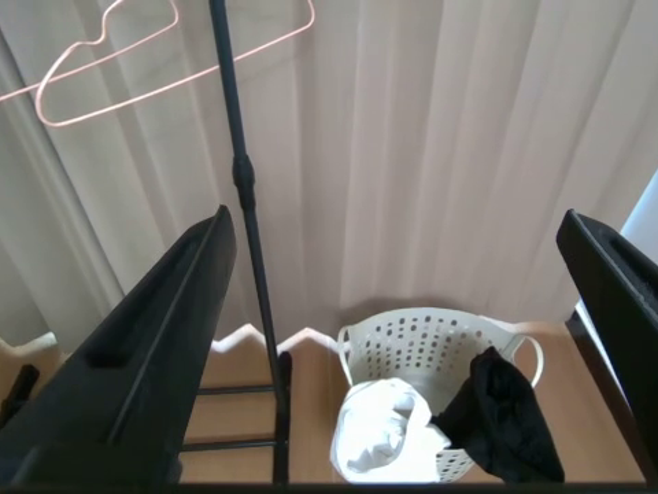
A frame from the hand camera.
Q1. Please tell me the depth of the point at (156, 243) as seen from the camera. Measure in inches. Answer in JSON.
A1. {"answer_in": 47.6}

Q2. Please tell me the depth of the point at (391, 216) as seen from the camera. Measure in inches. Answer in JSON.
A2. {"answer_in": 45.5}

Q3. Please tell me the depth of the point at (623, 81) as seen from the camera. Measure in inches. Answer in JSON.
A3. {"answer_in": 35.4}

